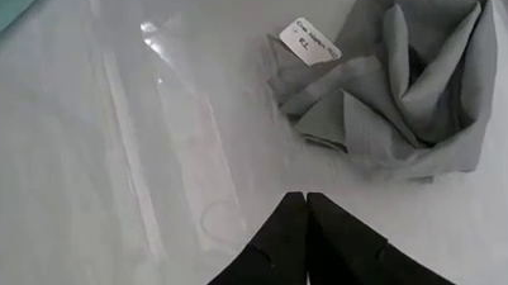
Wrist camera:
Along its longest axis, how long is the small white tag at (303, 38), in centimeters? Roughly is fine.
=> I'd guess 4 centimeters.
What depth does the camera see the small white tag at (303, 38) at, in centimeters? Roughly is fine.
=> Around 35 centimeters.
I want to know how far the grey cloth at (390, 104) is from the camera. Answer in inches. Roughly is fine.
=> The camera is 12 inches from the grey cloth at (390, 104).
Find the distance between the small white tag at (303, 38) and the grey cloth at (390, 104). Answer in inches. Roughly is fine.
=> Roughly 4 inches.
